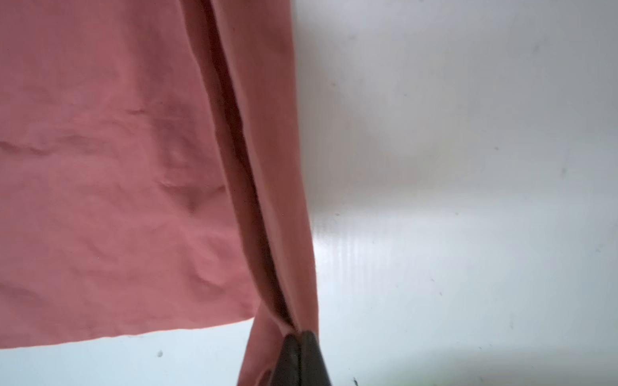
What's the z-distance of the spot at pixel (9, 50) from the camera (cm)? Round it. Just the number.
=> 13
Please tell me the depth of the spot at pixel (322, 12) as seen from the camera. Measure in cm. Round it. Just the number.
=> 14
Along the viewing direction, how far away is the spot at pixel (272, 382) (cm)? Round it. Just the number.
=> 7
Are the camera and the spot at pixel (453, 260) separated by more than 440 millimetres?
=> No
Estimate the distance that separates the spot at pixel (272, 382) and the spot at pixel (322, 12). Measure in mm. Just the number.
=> 152
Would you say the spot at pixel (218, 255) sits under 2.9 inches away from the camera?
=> No
